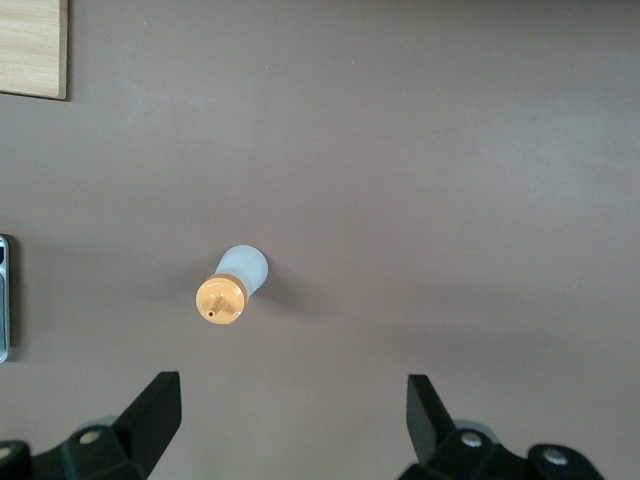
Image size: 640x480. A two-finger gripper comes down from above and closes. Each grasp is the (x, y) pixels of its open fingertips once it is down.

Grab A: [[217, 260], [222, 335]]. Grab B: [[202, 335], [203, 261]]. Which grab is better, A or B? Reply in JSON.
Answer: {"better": "A", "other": "slips"}

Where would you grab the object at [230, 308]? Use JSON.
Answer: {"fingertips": [[216, 270], [230, 325]]}

